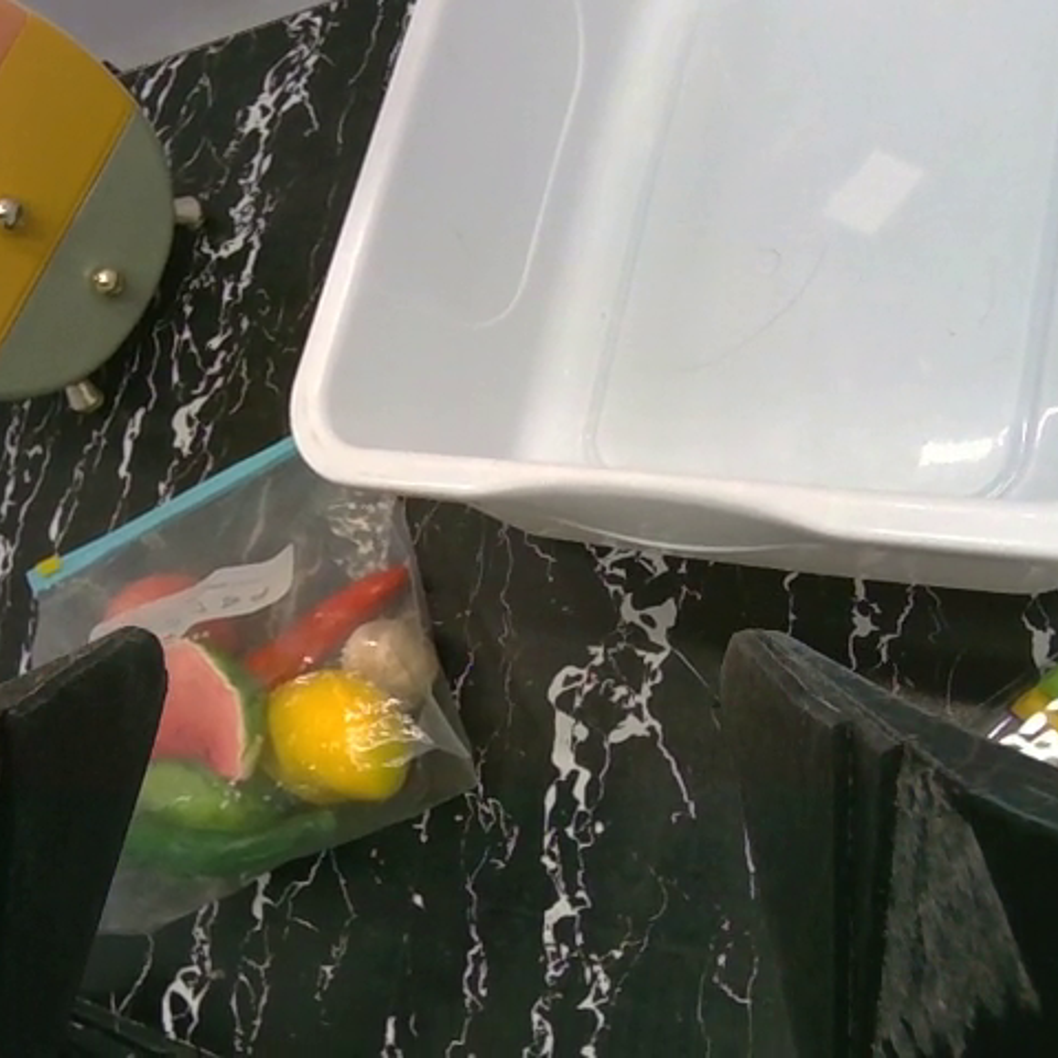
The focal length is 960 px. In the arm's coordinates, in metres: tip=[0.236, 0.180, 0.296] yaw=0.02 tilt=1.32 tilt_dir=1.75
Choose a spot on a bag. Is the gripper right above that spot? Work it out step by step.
Bag: at (314, 750)
Where the gripper would land: (829, 816)
Offset right in the picture ≈ -0.192 m
Offset up in the picture ≈ 0.033 m
Picture right, in the arm's axes = (cos(yaw), sin(yaw)) = (cos(0.02), sin(0.02)) = (1.000, 0.020)
Picture up, in the arm's axes = (-sin(yaw), cos(yaw)) = (-0.020, 1.000)
Move = offset right * picture right + offset up * picture up = -0.192 * (1.000, 0.020) + 0.033 * (-0.020, 1.000) = (-0.193, 0.029) m
Goal = tip + move = (0.236, 0.180) + (-0.193, 0.029) = (0.043, 0.209) m
Distance to move = sqrt((-0.193)^2 + 0.029^2) = 0.195 m
Lined up (within 0.02 m)? 0.195 >= 0.02, so no
